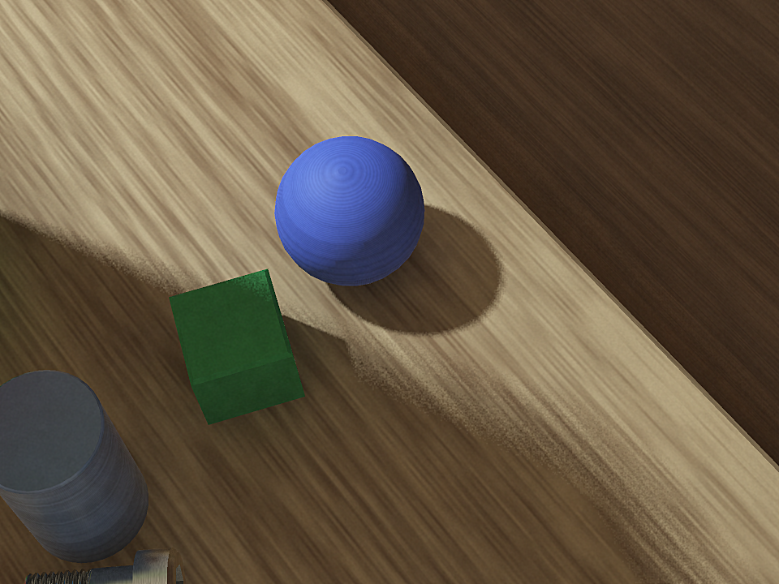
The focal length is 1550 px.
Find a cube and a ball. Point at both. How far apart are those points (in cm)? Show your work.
Cube: pixel (236, 346), depth ≈ 38.9 cm
Ball: pixel (349, 211), depth ≈ 39.3 cm
Difference across the image ≈ 4.4 cm
Depth difference = 39.3 − 38.9 = 0.4 cm
Distance = √(difference across the image² + depth difference²) = √(4.4² + 0.4²) = 4.4 cm
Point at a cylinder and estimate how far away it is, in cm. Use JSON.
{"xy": [67, 468], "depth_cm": 35.2}
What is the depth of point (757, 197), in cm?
86.4
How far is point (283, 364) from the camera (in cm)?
39.0
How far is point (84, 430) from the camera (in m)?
0.356
